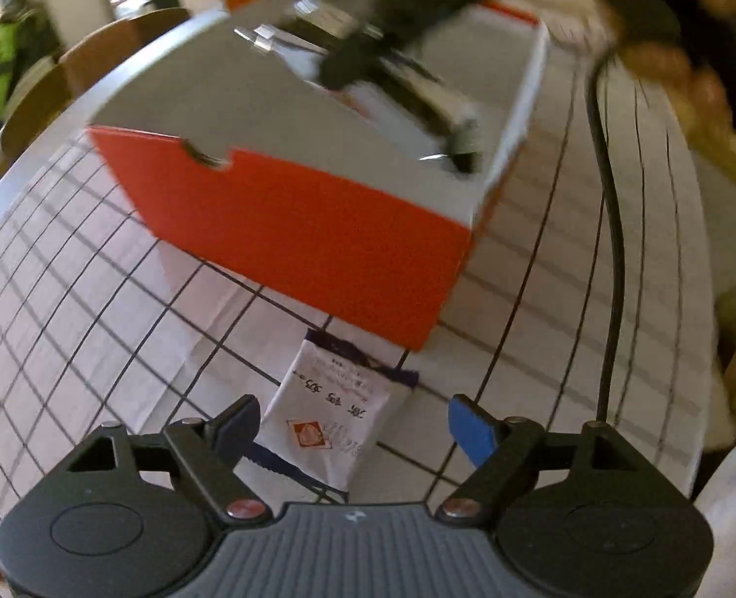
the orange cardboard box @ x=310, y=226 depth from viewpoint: 5 inches
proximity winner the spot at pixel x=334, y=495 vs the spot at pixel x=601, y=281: the spot at pixel x=334, y=495
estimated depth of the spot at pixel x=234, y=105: 10 inches
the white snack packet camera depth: 7 inches
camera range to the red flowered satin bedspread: no red flowered satin bedspread in this image
